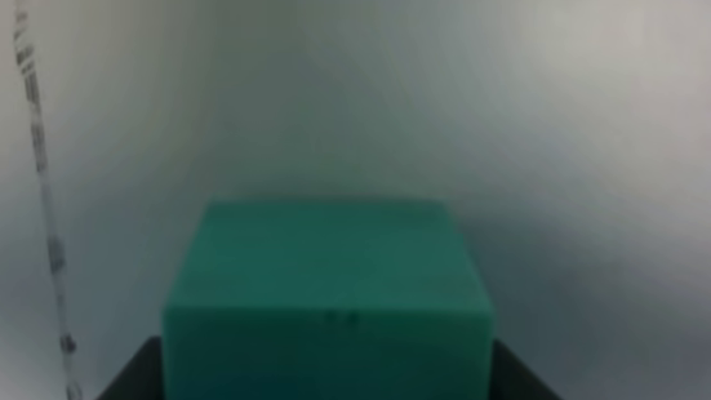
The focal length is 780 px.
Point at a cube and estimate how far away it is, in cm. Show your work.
Position in the image: (327, 333)
Edge pixels: (163, 340), (492, 340)
Apparent size = 492 - 163 = 329 px
Actual size: about 4.1 cm
Depth = focal length * actual size / apparent size = 780 * 4.1 / 329 = 9.7 cm
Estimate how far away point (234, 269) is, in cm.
11.1
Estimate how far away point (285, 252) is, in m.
0.117
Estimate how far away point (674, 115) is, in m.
0.123
